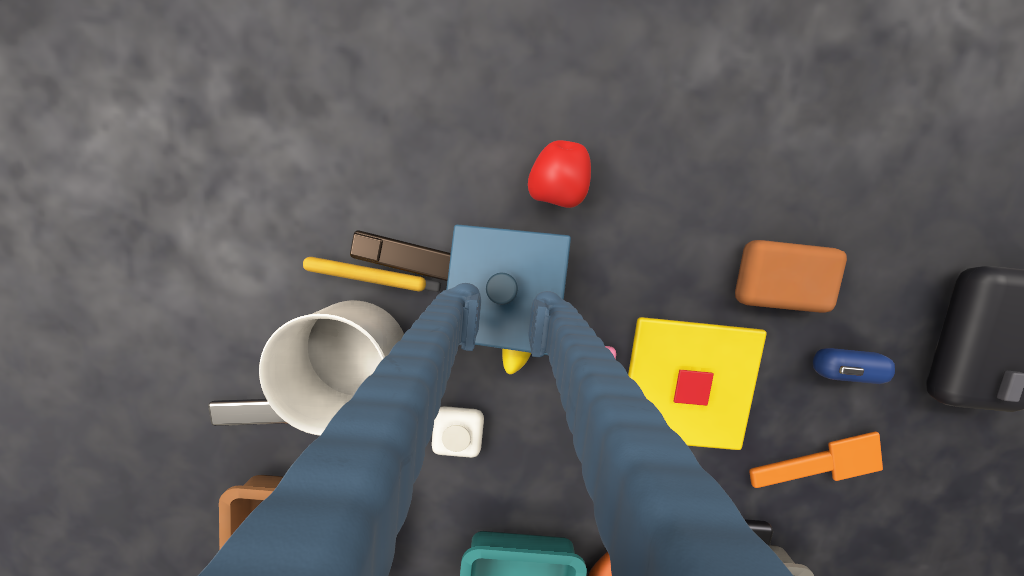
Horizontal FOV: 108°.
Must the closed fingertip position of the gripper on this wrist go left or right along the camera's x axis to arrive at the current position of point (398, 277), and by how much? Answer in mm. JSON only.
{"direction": "left", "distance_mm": 100}

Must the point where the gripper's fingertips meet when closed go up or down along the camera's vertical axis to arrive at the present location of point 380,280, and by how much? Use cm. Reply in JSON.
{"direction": "up", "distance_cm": 3.1}

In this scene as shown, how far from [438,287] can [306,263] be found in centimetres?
12.2

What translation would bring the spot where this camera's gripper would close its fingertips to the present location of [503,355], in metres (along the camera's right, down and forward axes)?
(-0.002, 0.040, 0.056)

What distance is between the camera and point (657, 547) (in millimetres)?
73

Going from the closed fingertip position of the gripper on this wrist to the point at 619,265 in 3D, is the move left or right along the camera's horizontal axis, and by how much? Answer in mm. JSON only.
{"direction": "right", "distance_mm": 110}

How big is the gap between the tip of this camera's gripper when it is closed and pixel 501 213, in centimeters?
10.9

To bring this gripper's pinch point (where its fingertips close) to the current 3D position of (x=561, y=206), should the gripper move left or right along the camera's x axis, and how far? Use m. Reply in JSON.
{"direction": "right", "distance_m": 0.048}

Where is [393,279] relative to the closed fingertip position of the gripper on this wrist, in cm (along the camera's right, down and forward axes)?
(-10.5, -3.2, 4.8)

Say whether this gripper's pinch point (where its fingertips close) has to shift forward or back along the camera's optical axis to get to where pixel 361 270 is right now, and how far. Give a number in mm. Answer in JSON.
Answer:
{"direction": "forward", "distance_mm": 47}

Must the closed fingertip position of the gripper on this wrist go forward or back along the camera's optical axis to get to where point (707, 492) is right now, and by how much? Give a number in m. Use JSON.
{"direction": "back", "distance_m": 0.217}

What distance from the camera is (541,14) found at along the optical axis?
1.079ft

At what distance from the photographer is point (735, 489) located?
405 mm

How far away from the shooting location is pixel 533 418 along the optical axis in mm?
388

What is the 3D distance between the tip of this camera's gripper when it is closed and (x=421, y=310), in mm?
106

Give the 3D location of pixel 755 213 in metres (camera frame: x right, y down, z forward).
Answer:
(0.233, -0.071, 0.359)

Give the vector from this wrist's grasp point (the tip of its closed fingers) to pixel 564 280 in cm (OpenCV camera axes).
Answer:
(5.2, -3.1, 2.9)

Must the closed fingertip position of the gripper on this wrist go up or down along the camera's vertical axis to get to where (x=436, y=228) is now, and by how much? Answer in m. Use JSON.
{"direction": "up", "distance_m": 0.081}
